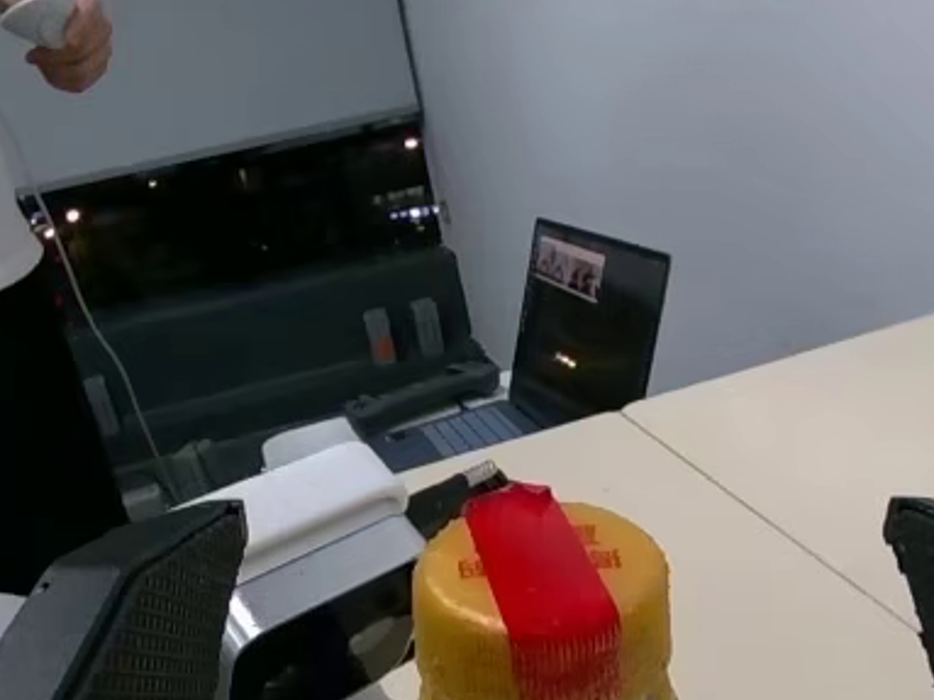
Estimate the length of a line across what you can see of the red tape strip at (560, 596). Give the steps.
Physical size ≈ 1.0 cm
Edge pixels: (503, 615), (602, 583)
Size in pixels = √((602 - 503)² + (615 - 583)²) = 104 px
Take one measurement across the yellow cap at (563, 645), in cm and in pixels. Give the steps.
Physical size ≈ 2.6 cm
Edge pixels: (418, 650), (670, 643)
Size in pixels = √((670 - 418)² + (650 - 643)²) = 252 px
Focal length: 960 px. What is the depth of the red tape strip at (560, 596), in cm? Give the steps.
Distance = focal length · physical size / size in pixels = 960 · 1.0 / 104 = 9.2 cm
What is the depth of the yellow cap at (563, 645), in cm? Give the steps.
Distance = focal length · physical size / size in pixels = 960 · 2.6 / 252 = 9.9 cm
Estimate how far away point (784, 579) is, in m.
0.452
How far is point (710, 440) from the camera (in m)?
0.608
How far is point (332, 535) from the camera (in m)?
0.157
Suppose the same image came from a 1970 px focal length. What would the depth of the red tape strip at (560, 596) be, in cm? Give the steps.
Distance = focal length · physical size / size in pixels = 1970 · 1.0 / 104 = 18.9 cm
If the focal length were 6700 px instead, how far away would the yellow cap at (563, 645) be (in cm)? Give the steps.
Distance = focal length · physical size / size in pixels = 6700 · 2.6 / 252 = 69.1 cm
